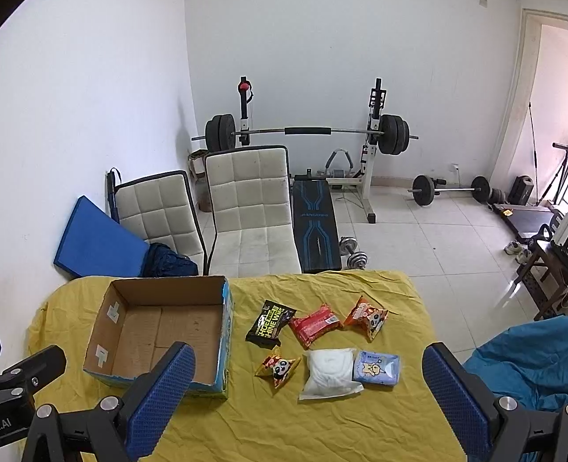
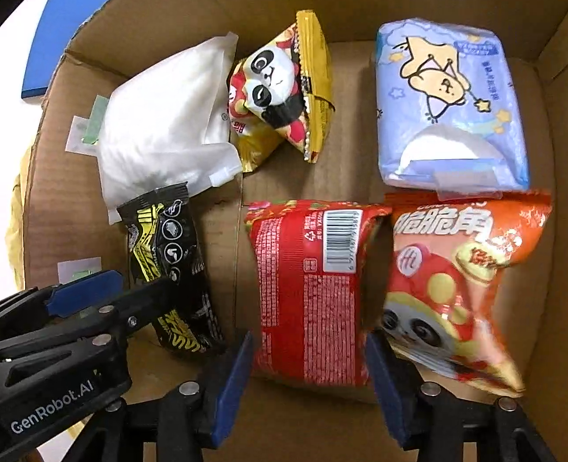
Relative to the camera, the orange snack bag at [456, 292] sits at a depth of 8.1 cm.
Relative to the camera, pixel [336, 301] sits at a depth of 11.9 cm.
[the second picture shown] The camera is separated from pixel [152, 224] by 14.6 cm.
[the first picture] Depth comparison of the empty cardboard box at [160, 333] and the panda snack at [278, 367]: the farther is the empty cardboard box.
